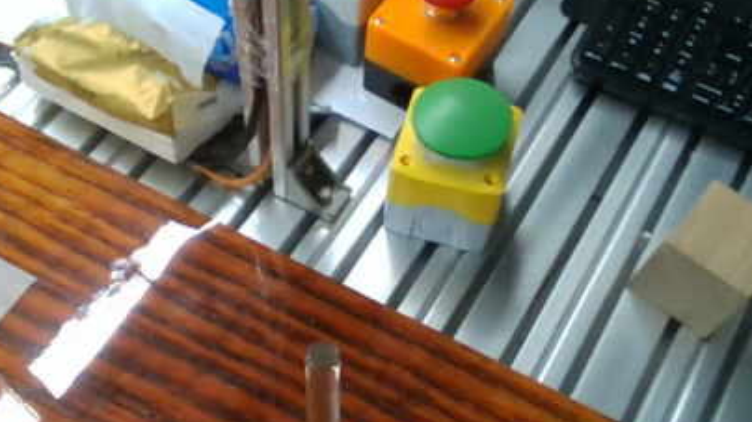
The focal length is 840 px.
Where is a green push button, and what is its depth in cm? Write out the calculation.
Pixel: (460, 108)
Edges: (412, 118), (512, 118)
Size in the image = 512 − 412 = 100 px
Actual size ≈ 5.9 cm
Depth = focal length × actual size / size in the image = 840 × 5.9 / 100 = 49.6 cm
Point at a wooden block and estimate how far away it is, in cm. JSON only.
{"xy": [713, 263], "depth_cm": 49.2}
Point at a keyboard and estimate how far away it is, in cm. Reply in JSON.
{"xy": [700, 62], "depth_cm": 61.6}
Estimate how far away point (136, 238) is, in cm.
54.8
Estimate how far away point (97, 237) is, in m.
0.547
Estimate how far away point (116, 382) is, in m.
0.502
